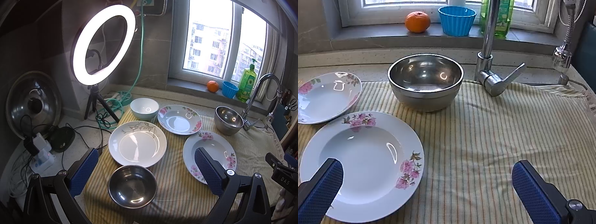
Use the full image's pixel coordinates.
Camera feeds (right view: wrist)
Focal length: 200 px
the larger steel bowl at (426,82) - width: 5.5 inches
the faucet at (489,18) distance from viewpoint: 14.9 inches
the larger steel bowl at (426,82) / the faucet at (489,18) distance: 7.5 inches
